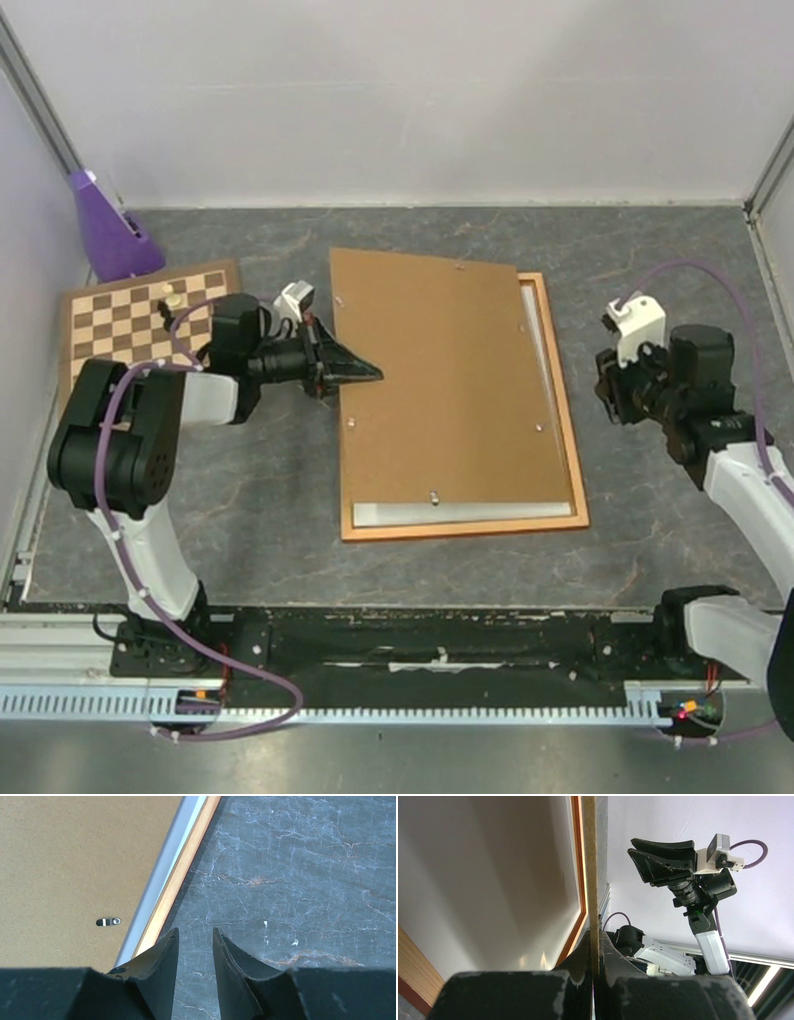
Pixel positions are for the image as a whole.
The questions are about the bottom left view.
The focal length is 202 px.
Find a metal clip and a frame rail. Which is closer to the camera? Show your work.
Metal clip: pixel (108, 922), depth ≈ 20.8 cm
Frame rail: pixel (187, 866), depth ≈ 24.3 cm
Compare the depths: 20.8 < 24.3
Closer to the camera: metal clip
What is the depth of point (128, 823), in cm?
21.2
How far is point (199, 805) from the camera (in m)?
0.253
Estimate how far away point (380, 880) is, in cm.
28.3
